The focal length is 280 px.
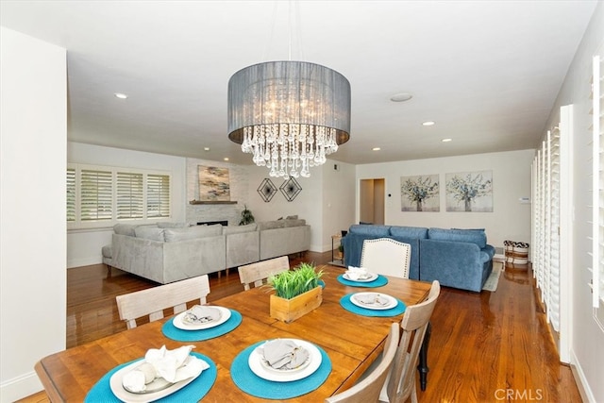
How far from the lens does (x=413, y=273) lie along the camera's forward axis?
4.21 metres

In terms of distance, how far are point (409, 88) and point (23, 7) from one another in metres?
2.90

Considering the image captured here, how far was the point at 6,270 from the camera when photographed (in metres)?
1.82

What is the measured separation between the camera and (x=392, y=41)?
77.5 inches

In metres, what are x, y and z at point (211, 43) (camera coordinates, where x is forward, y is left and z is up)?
(2.02, 0.65, 1.14)

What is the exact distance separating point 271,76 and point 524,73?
236 centimetres

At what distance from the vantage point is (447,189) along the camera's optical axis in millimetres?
6926

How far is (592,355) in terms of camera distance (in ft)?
5.61

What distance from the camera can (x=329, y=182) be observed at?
23.6 ft

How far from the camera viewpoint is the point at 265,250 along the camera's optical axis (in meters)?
5.45

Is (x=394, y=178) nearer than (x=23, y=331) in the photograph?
No

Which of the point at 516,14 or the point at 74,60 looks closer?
the point at 516,14

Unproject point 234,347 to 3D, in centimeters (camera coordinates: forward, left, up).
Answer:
(115, 28, -60)

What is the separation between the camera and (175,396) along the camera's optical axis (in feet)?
2.79

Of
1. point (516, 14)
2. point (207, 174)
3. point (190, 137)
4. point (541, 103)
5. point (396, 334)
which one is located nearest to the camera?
point (396, 334)

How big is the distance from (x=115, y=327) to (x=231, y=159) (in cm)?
514

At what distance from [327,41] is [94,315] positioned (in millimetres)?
3654

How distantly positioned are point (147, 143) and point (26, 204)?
3.85 m

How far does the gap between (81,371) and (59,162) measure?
172 cm

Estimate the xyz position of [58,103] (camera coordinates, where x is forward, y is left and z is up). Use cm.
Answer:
(206, 179, 72)

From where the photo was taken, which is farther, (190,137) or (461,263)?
(190,137)

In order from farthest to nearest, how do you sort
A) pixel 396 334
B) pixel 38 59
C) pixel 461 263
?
pixel 461 263
pixel 38 59
pixel 396 334

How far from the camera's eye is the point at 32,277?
1925 mm
